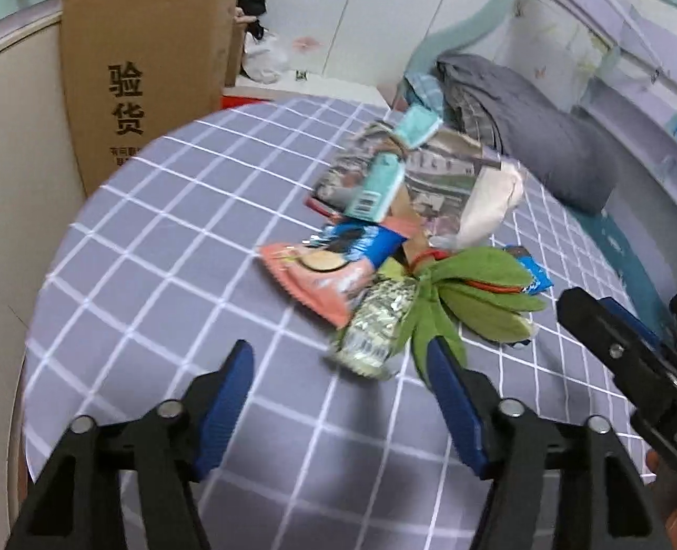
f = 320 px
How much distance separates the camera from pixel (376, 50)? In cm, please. 121.8 cm
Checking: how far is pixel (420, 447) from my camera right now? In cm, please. 13.9 cm
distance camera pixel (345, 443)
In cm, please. 13.3 cm
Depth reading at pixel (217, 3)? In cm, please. 51.8 cm
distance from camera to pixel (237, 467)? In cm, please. 11.3 cm
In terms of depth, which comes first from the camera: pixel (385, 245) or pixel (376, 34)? pixel (385, 245)
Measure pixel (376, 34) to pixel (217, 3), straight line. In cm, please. 89.3 cm
